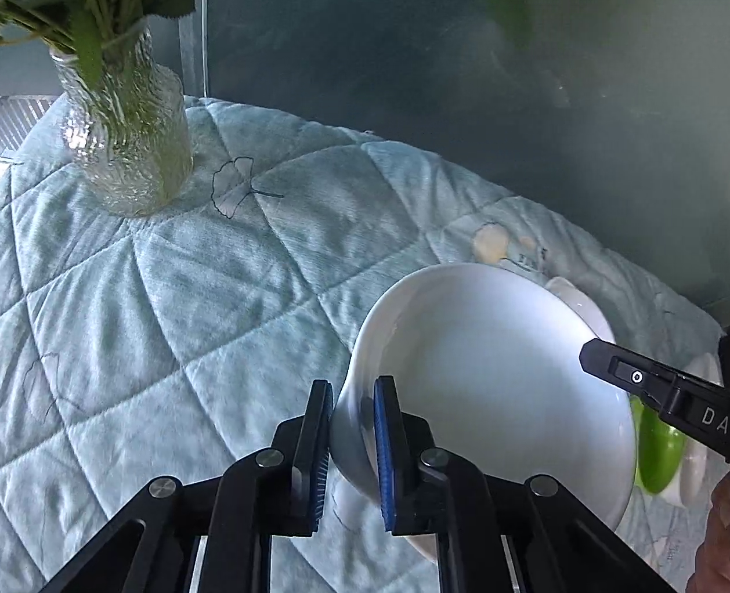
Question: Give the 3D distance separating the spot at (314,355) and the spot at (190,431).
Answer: Roughly 9.6cm.

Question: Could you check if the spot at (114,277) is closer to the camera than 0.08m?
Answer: nope

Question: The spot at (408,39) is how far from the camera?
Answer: Depth: 30.4cm.

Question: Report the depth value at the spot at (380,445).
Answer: Roughly 8.1cm from the viewpoint.

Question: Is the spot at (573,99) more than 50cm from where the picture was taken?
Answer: nope

